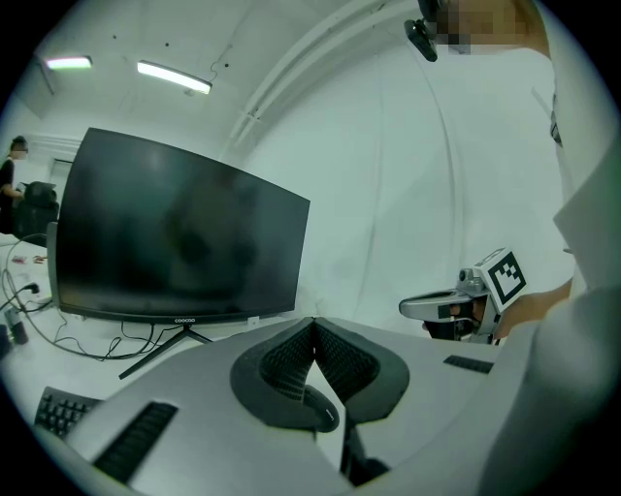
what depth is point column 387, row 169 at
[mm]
~546 mm
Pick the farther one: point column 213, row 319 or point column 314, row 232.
point column 314, row 232
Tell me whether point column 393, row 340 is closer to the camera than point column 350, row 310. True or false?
true
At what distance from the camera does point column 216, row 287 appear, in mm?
~288 mm
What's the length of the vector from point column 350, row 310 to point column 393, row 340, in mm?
~554 mm
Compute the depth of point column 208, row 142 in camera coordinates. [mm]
~1986 mm
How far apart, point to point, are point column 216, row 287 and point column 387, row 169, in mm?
~732 mm
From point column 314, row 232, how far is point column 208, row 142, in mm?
~2870 mm
